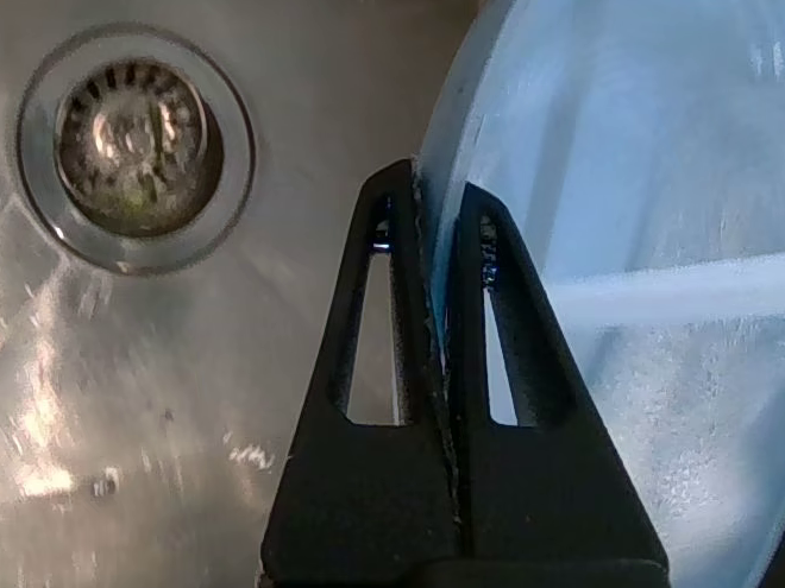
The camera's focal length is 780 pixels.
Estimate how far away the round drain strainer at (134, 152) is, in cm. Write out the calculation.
Actual size ≈ 11.4 cm
Edge pixels: (134, 27), (134, 272)
Apparent size = 272 - 27 = 245 px
Depth = focal length · actual size / apparent size = 780 · 11.4 / 245 = 36.3 cm
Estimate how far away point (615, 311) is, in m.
0.18
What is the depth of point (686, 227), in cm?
19.3
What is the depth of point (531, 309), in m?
0.11
